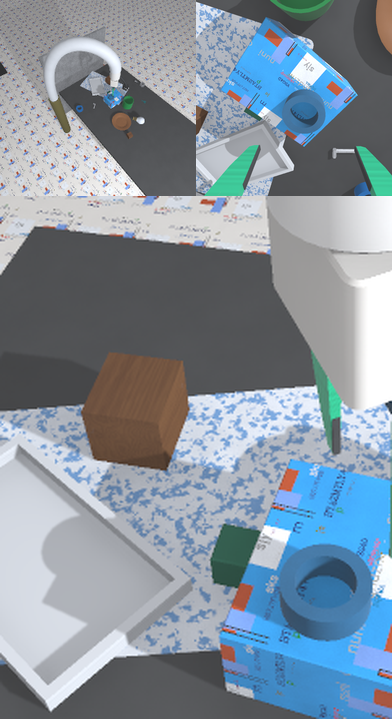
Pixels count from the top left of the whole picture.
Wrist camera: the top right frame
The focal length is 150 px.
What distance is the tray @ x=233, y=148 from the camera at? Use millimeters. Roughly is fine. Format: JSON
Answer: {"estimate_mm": 303}
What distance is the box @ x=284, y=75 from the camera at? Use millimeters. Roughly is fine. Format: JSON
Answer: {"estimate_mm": 171}
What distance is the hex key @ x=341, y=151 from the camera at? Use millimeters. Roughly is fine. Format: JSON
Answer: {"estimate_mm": 272}
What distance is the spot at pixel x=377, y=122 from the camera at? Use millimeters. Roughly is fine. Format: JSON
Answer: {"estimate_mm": 248}
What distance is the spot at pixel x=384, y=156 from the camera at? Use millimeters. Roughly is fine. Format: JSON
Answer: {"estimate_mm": 272}
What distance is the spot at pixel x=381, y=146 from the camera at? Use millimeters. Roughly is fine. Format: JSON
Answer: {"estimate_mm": 265}
